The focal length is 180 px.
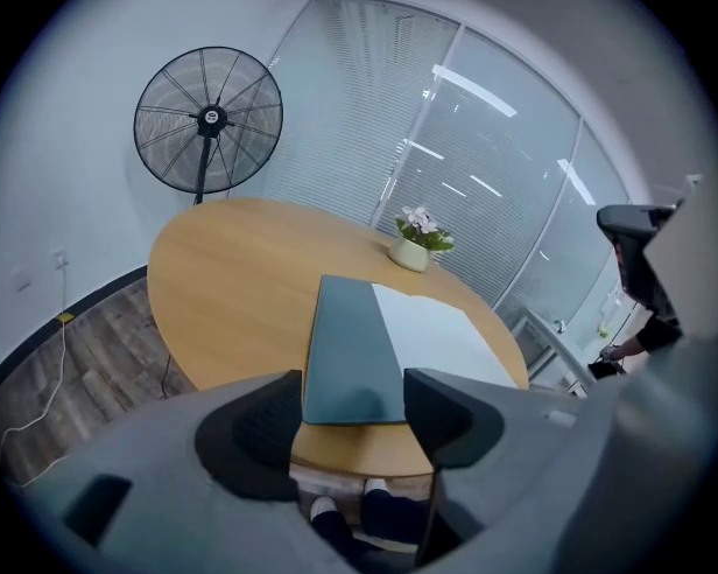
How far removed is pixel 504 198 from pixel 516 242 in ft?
1.040

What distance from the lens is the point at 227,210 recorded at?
13.68 inches

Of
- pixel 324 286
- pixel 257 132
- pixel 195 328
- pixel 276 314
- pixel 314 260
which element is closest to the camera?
pixel 195 328

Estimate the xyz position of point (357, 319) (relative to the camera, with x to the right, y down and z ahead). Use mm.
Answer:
(-2, 37, 202)

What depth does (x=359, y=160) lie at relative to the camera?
87.9cm

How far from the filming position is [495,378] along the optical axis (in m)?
0.207

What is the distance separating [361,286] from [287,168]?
3.529 ft

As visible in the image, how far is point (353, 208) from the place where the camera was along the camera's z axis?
3.303ft

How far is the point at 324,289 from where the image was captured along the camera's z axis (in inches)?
9.02

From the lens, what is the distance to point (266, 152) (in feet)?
2.558

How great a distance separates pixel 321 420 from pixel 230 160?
47.46 inches

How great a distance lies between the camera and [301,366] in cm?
12.8

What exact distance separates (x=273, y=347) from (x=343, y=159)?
3.572 ft

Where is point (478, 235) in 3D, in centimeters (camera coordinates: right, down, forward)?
(77.1, -33.3, 99.0)

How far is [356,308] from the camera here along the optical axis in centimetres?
21.9

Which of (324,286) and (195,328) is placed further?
(324,286)

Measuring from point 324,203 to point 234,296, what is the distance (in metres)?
1.003

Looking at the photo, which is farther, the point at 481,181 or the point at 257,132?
the point at 481,181

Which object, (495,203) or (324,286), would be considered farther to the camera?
(495,203)

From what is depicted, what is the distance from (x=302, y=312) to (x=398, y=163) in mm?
1036

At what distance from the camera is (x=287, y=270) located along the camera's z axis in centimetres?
24.1

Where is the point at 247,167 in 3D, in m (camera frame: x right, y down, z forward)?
(-0.631, -0.683, 0.782)

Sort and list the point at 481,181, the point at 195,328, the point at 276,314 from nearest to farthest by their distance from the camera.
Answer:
1. the point at 195,328
2. the point at 276,314
3. the point at 481,181
